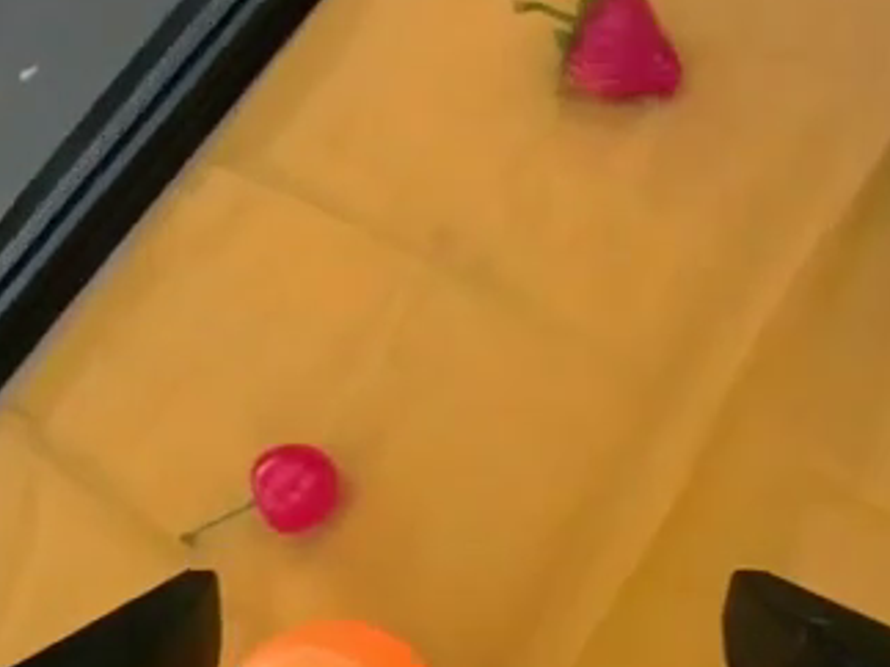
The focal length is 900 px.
**Which border of the frame, right or left, lies furthest from the red strawberry @ (621, 56)?
(A) right
(B) left**
B

**Is a left pan the correct fix for the red strawberry @ (621, 56) being off-centre?
(A) no
(B) yes**
A

